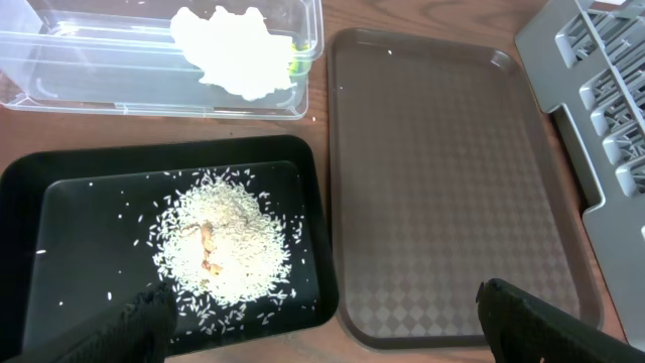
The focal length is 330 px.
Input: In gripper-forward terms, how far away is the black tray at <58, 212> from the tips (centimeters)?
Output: 19.0
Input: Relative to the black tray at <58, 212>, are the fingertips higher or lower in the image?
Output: lower
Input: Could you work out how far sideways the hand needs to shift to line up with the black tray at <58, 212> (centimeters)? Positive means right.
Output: -25.1
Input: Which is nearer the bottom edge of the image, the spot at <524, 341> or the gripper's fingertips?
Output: the spot at <524, 341>
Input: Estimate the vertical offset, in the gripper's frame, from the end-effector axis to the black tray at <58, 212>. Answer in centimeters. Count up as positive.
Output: -8.8
